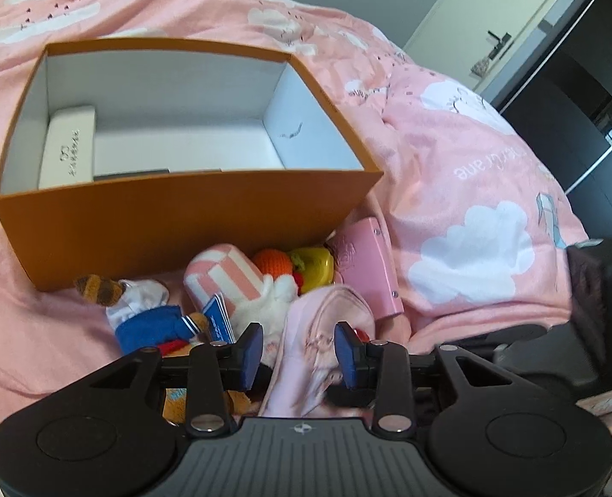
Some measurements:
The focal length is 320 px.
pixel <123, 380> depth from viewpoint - 76 millimeters
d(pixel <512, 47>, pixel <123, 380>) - 2360 millimeters
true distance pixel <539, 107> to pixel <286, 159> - 1987 millimeters
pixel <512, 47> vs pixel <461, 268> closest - Pixel <461, 268>
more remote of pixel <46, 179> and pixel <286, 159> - Pixel <286, 159>
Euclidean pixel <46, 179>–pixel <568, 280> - 552 millimeters
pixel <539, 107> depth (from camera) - 1448 millimeters
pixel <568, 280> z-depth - 281 millimeters
